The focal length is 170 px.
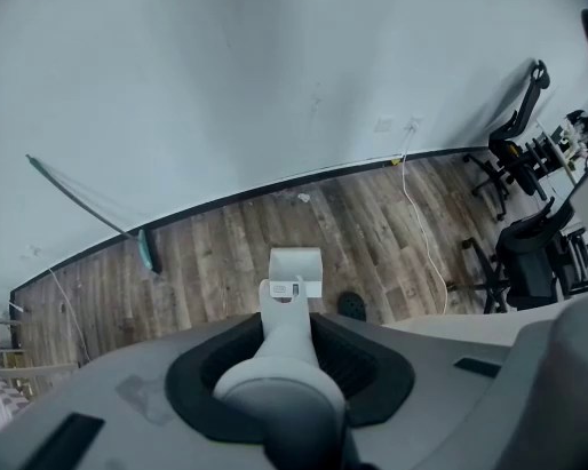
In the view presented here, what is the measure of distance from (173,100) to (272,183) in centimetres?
59.9

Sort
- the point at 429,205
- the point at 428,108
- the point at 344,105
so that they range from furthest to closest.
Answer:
the point at 429,205
the point at 428,108
the point at 344,105

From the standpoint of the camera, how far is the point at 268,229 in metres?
0.896

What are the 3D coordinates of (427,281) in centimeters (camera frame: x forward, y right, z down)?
(83.6, 75.2, 26.8)

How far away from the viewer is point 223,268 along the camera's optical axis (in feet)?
2.700

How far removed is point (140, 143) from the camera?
16.32 inches

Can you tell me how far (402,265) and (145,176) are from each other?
128.8 centimetres

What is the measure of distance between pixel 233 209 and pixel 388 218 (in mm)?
885

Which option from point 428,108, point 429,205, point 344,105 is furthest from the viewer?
point 429,205

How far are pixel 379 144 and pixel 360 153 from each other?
0.119 metres

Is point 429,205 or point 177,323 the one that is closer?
point 177,323

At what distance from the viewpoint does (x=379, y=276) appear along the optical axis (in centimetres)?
83.8

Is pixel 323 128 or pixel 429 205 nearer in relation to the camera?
pixel 323 128

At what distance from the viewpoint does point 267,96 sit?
1.512 ft

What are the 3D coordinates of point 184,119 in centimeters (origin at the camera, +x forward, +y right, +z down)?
(42.3, -34.0, -36.4)

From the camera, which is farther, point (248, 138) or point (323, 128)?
point (323, 128)

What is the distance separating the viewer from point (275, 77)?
0.406 meters

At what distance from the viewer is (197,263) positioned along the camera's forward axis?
82.2 centimetres

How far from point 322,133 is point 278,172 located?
0.282 m

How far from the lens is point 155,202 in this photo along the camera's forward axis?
2.272ft

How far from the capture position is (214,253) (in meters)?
0.844

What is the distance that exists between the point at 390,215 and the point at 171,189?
3.820 feet

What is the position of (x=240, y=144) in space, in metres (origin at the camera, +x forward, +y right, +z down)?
(0.603, -0.203, -0.350)
